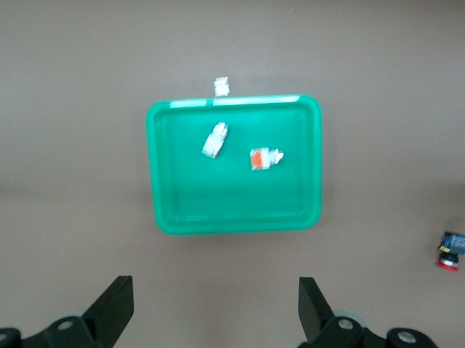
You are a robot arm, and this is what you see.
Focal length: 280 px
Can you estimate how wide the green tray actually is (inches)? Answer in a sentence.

The green tray measures 13.0 inches across.

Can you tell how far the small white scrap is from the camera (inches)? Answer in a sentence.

The z-distance from the camera to the small white scrap is 21.2 inches.

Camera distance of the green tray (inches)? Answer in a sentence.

From where the picture was taken, the green tray is about 22.5 inches away.

